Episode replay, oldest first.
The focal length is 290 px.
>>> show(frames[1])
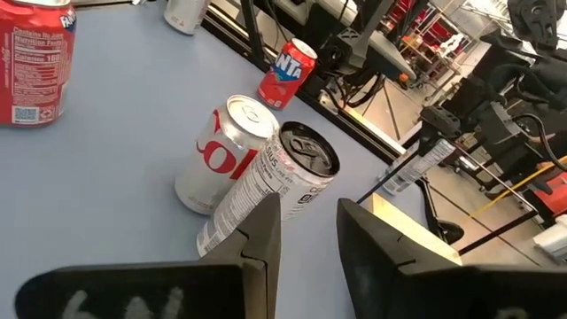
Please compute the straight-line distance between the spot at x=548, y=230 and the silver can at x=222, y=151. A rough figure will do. 498 cm.
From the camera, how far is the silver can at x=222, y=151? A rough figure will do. 26 cm.
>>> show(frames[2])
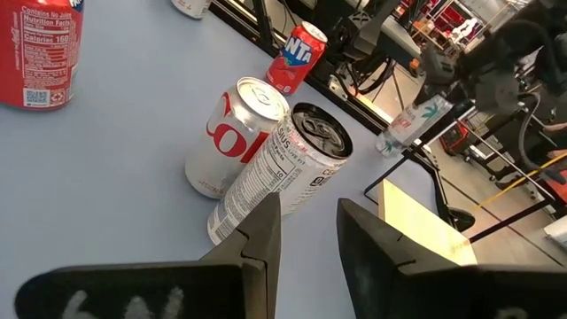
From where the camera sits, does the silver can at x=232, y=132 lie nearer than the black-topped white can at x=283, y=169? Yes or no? No.
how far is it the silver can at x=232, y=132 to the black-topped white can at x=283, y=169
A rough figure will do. 7 cm.
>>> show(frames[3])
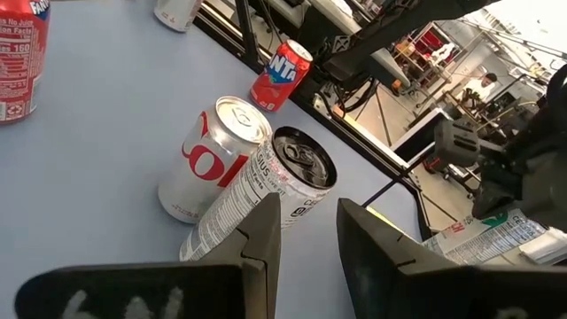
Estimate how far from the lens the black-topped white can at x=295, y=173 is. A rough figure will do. 18 cm.
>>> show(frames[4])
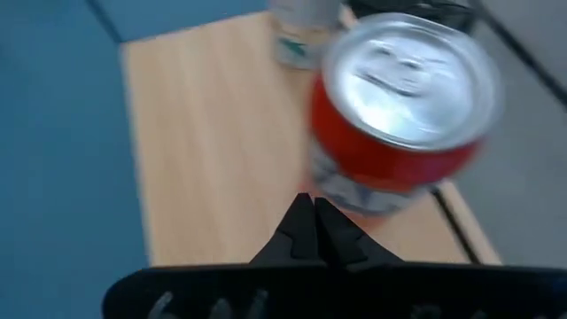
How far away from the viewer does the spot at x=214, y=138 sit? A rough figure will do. 22 cm.
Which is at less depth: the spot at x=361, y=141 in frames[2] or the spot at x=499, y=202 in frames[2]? The spot at x=361, y=141 in frames[2].
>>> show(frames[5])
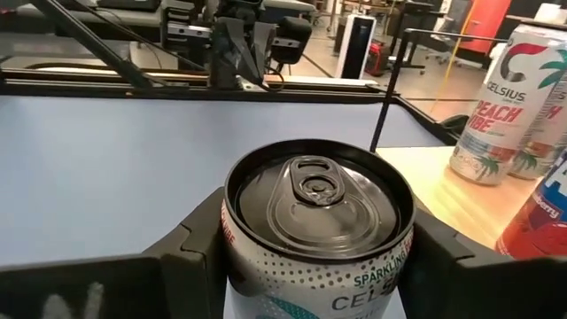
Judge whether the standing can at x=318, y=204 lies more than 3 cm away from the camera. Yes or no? Yes.
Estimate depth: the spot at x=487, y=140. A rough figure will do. 29 cm.
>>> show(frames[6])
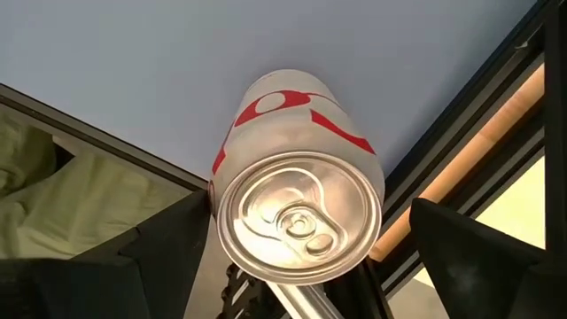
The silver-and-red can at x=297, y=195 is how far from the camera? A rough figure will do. 9 cm.
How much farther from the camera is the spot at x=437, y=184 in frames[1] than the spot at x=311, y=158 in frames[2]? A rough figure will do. 305 cm.
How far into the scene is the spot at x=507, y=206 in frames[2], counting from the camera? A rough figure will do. 357 cm.
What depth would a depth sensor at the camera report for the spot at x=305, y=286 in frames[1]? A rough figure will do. 33 cm.
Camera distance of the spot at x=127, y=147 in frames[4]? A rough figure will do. 27 cm.
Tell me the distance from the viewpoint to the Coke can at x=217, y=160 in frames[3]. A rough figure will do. 24 cm.
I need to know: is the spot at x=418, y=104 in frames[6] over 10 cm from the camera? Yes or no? Yes.
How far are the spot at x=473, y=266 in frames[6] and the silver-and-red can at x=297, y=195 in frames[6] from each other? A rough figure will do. 5 cm.
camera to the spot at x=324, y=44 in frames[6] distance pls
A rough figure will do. 18 cm.
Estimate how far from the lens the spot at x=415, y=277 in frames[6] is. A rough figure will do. 23 cm.
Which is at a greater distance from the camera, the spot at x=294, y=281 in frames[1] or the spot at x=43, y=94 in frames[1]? The spot at x=294, y=281 in frames[1].
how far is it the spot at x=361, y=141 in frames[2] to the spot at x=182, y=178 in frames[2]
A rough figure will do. 42 cm.
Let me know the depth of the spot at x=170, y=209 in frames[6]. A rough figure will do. 9 cm.
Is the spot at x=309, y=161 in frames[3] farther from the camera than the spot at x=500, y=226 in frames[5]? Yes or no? No.
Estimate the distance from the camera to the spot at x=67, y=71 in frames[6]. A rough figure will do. 18 cm.
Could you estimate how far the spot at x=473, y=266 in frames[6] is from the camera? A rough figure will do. 8 cm.
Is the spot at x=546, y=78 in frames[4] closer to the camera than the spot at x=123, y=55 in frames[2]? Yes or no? No.
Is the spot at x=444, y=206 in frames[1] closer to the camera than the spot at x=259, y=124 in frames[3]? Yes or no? No.
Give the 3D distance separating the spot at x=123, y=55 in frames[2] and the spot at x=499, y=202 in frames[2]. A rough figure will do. 427 cm.
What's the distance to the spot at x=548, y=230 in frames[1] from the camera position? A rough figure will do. 371 cm.
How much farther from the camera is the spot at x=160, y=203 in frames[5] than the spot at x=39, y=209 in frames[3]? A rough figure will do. 7 cm.
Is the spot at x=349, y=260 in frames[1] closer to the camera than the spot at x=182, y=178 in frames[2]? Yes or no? Yes.
